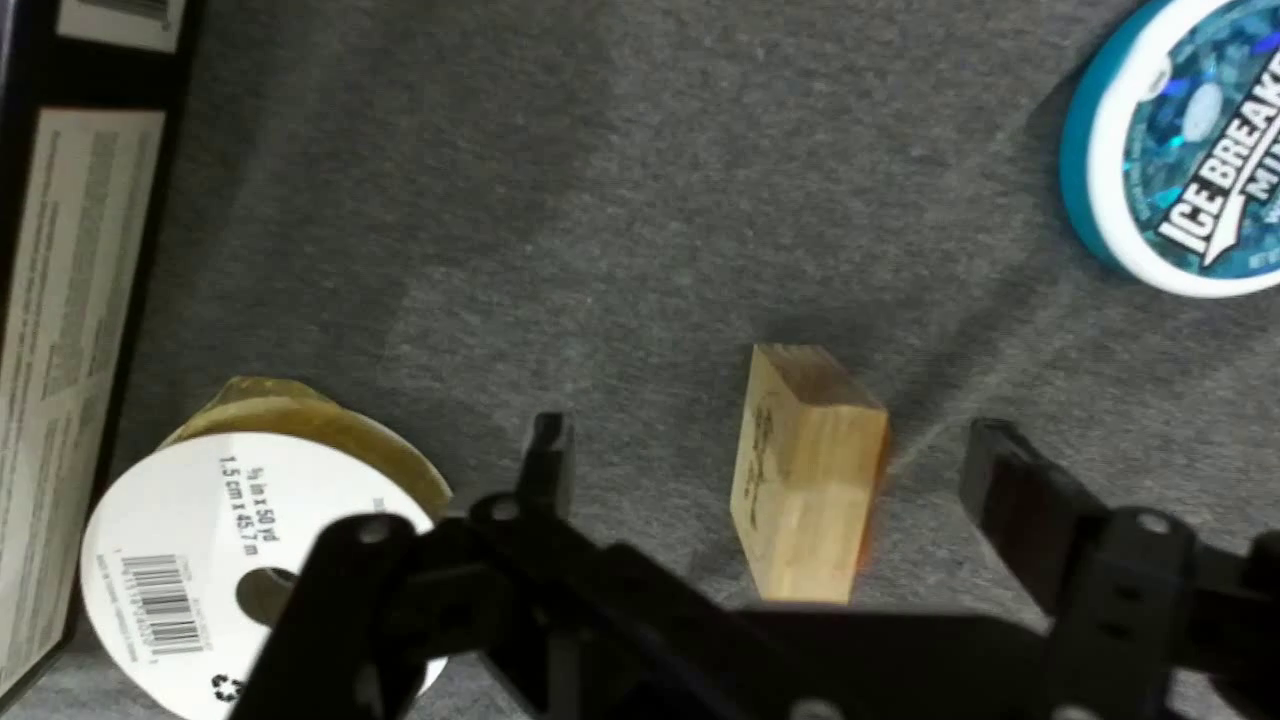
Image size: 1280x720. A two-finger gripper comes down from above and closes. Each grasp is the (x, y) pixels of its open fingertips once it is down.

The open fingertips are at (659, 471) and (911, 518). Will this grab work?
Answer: Yes

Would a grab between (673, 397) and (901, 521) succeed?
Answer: Yes

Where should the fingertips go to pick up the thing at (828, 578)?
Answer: [[689, 434], [906, 442]]

